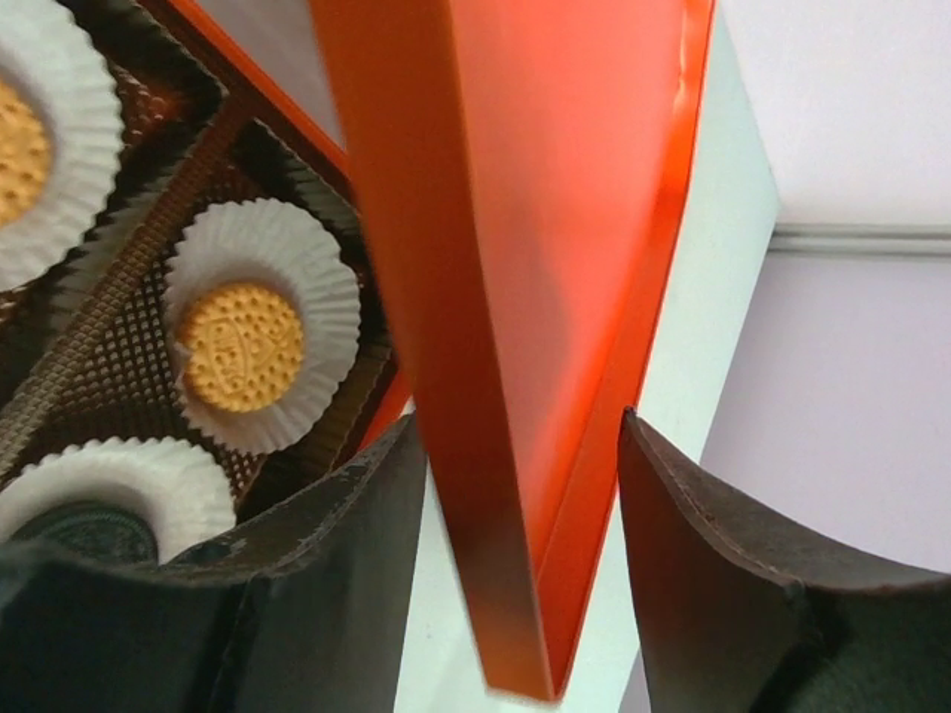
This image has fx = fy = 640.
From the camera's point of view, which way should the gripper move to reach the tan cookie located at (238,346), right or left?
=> Left
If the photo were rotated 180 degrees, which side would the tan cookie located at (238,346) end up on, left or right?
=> Right
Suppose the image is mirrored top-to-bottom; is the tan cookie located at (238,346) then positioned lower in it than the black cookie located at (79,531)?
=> Yes
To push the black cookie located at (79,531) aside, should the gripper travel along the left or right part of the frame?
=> Left
